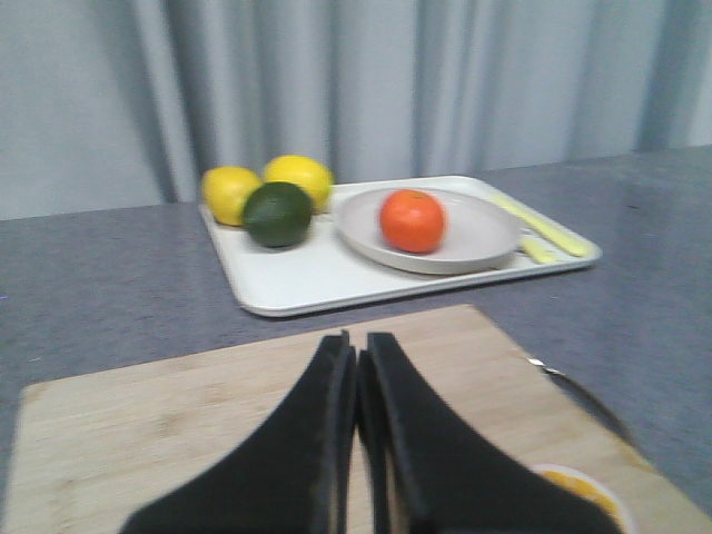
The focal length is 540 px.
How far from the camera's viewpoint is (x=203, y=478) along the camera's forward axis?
0.065m

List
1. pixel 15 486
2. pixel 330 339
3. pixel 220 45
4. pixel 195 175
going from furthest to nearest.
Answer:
1. pixel 195 175
2. pixel 220 45
3. pixel 15 486
4. pixel 330 339

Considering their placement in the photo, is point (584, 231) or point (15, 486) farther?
point (584, 231)

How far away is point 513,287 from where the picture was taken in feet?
1.696

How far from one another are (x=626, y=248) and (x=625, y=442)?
32.4 centimetres

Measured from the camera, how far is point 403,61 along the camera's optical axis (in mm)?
718

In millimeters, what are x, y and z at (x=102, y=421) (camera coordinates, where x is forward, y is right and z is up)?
(319, -147, -104)

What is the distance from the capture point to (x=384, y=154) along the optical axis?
77.2cm

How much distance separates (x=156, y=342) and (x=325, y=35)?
441mm

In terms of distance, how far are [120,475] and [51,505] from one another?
3.3 centimetres

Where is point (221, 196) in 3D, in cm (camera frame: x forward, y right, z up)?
(57.8, -14.3, 4.9)

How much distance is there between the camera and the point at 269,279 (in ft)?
1.649

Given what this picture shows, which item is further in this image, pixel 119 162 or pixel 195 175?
pixel 195 175

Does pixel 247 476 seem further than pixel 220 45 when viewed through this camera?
No

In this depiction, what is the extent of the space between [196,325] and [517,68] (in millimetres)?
626

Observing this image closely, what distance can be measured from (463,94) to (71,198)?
529 mm

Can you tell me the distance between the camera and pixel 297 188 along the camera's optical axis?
1.818 feet

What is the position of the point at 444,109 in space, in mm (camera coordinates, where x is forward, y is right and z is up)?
(778, 125, 189)

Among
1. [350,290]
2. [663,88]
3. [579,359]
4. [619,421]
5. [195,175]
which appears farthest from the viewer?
[663,88]

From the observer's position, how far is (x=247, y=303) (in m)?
0.445

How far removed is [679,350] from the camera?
0.435 metres

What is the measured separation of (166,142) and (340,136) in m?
0.239

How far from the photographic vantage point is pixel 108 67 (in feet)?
1.895
